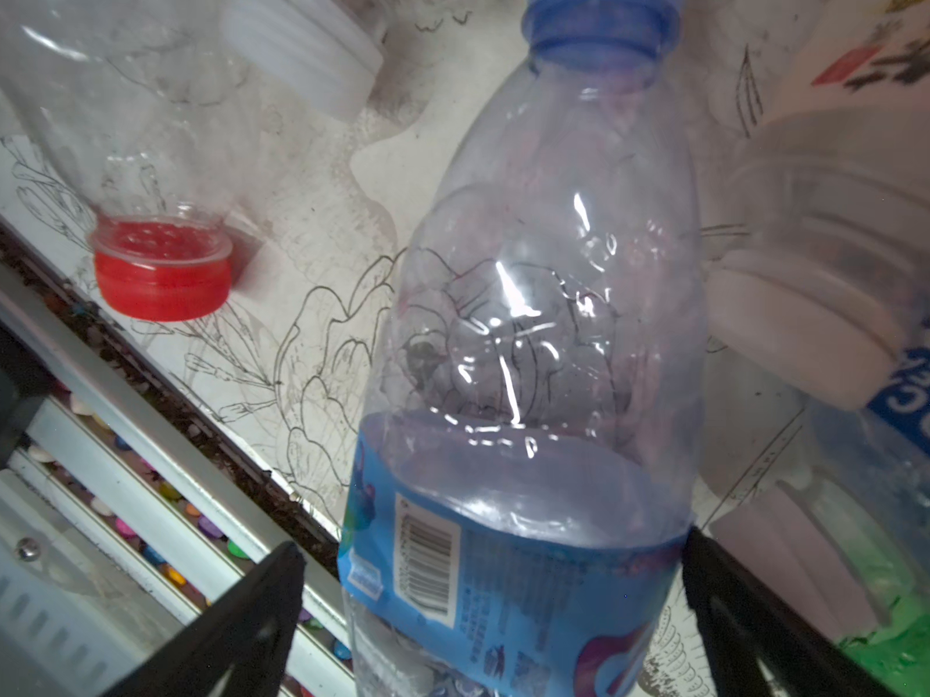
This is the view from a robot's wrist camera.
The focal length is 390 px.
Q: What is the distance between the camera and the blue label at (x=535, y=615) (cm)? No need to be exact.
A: 9 cm
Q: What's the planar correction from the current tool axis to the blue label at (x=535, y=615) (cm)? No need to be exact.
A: right: 1 cm, then down: 1 cm
